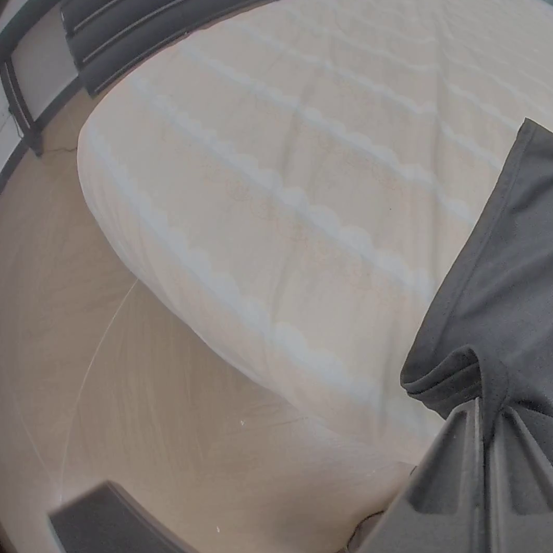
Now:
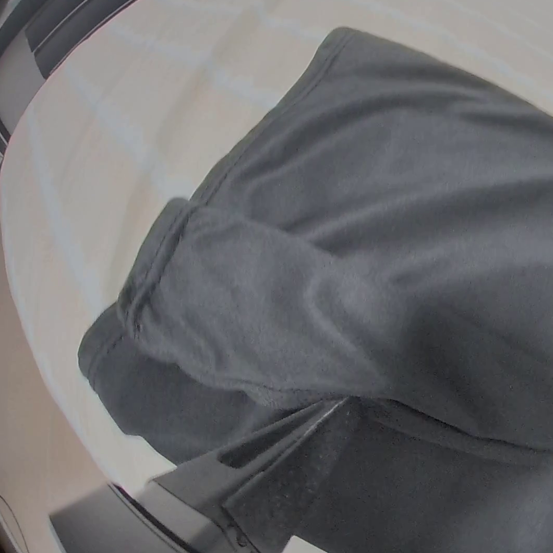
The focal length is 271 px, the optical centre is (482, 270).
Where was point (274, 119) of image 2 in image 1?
[507, 176]
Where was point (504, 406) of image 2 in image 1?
out of view
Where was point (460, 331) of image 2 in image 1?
out of view
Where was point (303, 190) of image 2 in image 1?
[544, 224]
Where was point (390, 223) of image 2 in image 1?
out of view
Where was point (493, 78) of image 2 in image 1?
out of view
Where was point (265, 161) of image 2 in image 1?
[517, 204]
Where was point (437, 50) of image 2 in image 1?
out of view
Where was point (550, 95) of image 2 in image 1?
out of view
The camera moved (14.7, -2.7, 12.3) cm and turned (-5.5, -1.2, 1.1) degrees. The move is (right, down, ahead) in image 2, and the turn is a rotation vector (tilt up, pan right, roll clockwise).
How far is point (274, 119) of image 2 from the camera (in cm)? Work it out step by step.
In image 1: (507, 176)
Lens distortion: too large to triangulate
Estimated depth ≈ 11.9 cm
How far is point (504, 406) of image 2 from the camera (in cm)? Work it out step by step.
In image 1: out of view, so can't triangulate
Estimated depth ≈ 11.5 cm
